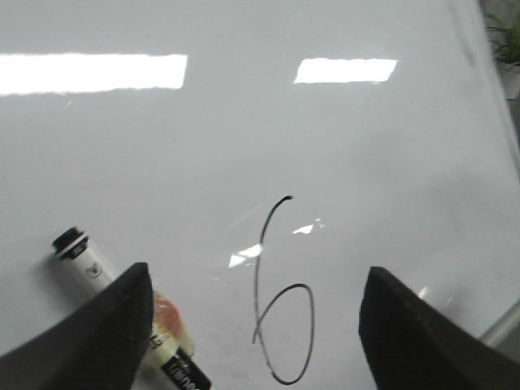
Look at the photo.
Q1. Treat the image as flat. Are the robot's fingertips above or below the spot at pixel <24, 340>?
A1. above

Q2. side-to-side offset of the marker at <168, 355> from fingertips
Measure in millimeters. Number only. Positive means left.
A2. +44

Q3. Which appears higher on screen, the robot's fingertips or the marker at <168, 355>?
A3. the robot's fingertips

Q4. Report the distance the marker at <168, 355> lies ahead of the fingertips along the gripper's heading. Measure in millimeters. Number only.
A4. 59

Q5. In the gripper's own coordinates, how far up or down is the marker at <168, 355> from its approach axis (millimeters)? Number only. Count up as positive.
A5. -79

